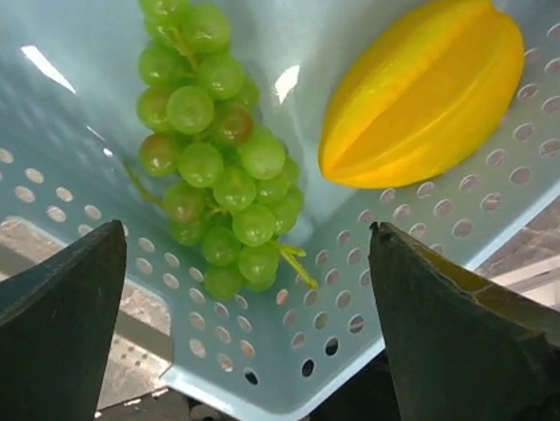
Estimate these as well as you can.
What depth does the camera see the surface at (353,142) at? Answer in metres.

0.218 m

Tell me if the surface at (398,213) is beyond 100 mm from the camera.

Yes

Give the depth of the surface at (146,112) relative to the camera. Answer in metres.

0.202 m

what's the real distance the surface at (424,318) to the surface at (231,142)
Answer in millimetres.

122 mm

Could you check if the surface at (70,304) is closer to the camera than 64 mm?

No

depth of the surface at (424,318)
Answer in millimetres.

108 mm

